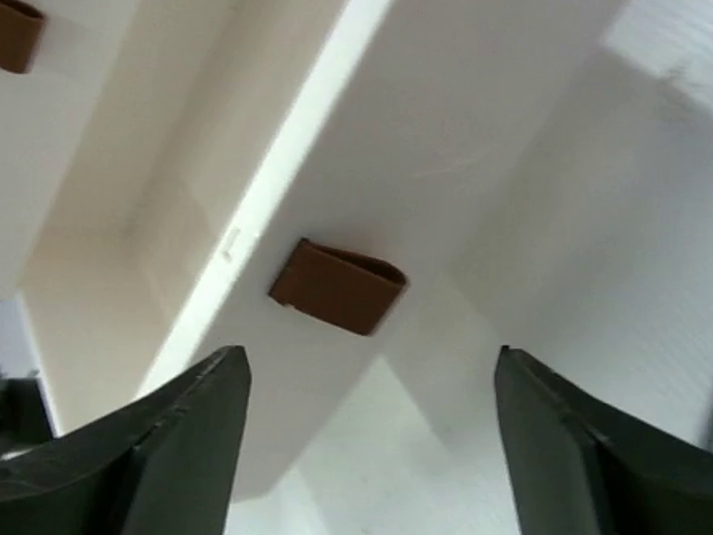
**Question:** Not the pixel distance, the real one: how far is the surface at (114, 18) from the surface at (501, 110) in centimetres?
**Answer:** about 14.2cm

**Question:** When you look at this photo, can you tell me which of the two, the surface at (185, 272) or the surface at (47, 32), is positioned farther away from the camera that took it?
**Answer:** the surface at (185, 272)

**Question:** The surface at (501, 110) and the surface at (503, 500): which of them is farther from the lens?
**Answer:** the surface at (503, 500)

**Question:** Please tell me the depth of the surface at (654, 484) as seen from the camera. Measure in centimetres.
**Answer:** about 6.7cm

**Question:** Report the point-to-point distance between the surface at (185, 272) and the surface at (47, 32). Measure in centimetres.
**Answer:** about 13.0cm

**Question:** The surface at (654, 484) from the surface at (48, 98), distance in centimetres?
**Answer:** about 23.2cm

